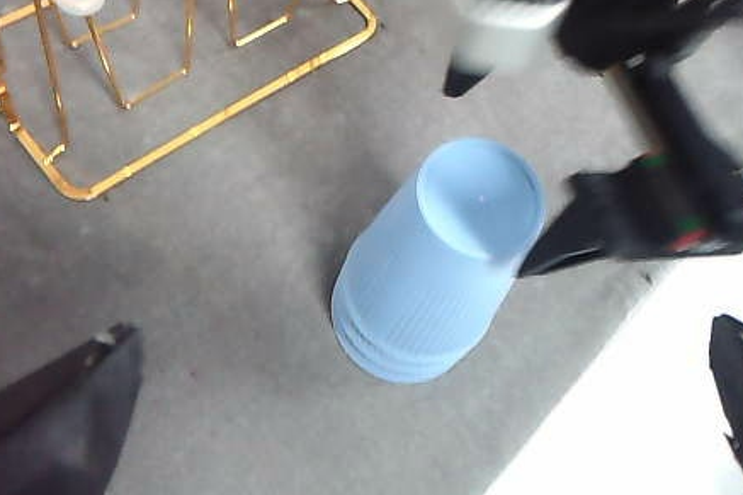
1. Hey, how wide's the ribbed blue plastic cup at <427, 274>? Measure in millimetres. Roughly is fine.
70
